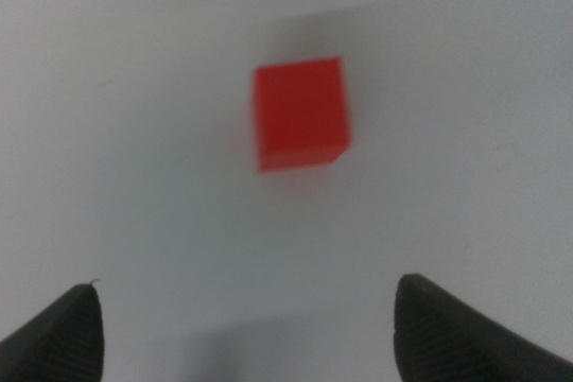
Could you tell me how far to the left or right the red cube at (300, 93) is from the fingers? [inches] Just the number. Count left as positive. -1.3
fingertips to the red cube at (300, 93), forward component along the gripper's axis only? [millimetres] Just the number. 163
